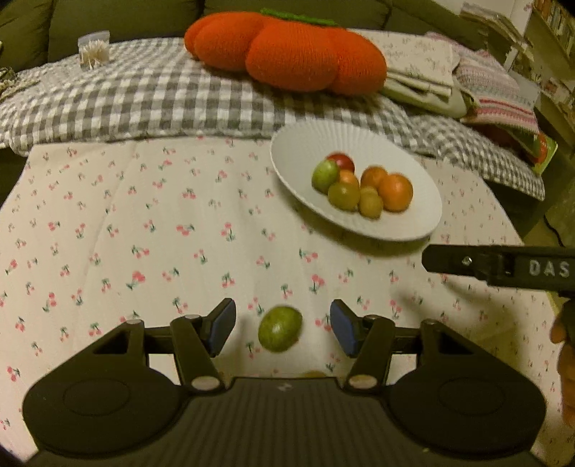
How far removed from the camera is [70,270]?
180 mm

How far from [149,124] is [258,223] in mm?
210

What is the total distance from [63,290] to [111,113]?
248 mm

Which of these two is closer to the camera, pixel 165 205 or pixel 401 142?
pixel 165 205

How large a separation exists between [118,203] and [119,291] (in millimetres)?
104

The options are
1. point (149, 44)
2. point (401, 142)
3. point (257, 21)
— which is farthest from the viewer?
point (149, 44)

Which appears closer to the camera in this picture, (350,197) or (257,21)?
(350,197)

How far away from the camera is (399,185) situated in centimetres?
26.3

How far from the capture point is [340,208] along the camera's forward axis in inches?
10.23

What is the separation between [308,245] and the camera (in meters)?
0.25

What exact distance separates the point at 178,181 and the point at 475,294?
1.184 feet

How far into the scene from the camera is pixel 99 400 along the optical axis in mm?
44

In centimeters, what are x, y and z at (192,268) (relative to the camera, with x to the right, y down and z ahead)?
(-7.6, 2.2, 21.2)

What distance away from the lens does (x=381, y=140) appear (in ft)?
1.14

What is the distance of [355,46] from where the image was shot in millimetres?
319

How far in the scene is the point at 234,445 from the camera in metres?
0.04

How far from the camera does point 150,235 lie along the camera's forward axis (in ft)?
0.73

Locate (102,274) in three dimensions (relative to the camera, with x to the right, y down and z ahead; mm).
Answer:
(-154, 28, 188)

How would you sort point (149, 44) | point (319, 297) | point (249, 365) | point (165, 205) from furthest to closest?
1. point (149, 44)
2. point (165, 205)
3. point (319, 297)
4. point (249, 365)

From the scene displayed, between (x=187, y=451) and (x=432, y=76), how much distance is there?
692 millimetres

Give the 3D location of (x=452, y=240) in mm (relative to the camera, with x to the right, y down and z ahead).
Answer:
(219, -2, 299)

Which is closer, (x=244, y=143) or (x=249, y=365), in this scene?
(x=249, y=365)

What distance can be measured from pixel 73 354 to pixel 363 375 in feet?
0.66
